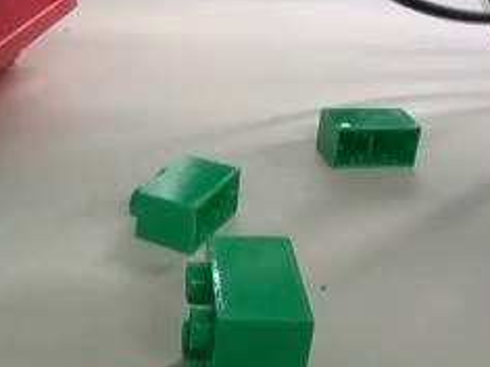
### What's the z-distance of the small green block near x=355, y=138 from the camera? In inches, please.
11.4 in.

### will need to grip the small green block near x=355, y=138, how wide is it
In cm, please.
2.0 cm.

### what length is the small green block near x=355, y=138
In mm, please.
36 mm.

